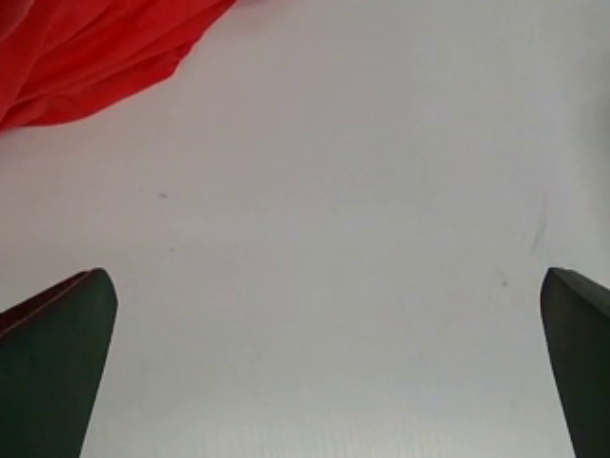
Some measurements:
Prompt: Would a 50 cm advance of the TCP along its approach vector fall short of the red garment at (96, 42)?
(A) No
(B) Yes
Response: (A) No

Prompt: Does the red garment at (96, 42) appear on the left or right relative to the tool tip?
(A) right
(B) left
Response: (B) left

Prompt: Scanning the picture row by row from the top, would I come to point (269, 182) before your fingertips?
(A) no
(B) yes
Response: (B) yes

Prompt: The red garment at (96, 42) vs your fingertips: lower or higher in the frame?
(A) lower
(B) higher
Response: (B) higher

